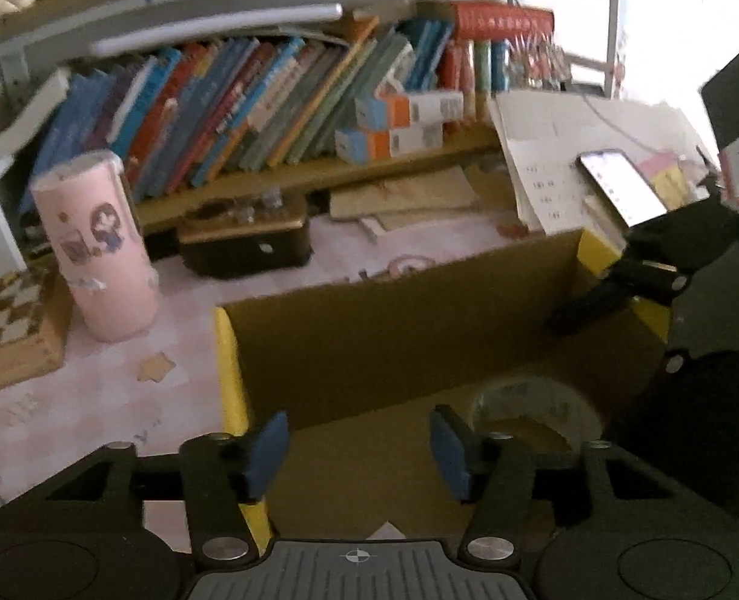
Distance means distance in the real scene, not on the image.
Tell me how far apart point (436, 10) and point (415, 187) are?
31.6 centimetres

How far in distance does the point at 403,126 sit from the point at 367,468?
0.45 metres

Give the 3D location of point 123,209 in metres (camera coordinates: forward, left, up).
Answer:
(0.339, 0.208, 0.078)

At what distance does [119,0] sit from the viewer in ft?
1.29

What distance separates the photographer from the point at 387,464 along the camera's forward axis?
278 mm

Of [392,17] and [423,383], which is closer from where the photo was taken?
[423,383]

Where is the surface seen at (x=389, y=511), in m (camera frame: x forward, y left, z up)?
(0.251, -0.012, -0.127)

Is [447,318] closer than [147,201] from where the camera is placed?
Yes

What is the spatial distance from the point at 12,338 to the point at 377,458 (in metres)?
0.34

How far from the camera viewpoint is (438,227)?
1.671 feet

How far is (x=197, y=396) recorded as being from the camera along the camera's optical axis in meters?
0.33

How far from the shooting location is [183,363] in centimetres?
35.6

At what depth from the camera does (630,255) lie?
0.20 meters

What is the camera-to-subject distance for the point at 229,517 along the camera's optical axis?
0.219 ft

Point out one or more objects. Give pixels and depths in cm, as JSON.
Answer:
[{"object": "pink cylinder", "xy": [95, 247], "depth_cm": 32.7}, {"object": "pink desk mat", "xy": [25, 410], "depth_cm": 30.9}]

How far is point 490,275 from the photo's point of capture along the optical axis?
26.7cm

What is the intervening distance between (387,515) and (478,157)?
53.0 centimetres

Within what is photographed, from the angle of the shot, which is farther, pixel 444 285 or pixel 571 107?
pixel 571 107
